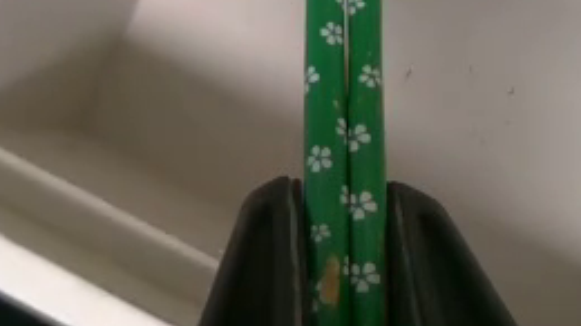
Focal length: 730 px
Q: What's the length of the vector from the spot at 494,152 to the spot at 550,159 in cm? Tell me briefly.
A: Somewhere around 3.0 cm.
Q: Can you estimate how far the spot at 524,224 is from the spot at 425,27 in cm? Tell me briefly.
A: Roughly 11.9 cm.
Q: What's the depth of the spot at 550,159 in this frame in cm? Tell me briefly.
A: Maybe 39.7 cm.
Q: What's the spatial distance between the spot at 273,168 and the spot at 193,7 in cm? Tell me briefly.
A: ~9.9 cm
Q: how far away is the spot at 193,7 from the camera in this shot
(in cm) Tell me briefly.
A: Approximately 41.2 cm.
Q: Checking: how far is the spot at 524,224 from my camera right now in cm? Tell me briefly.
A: About 39.8 cm.
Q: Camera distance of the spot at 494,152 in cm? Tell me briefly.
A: 39.9 cm.
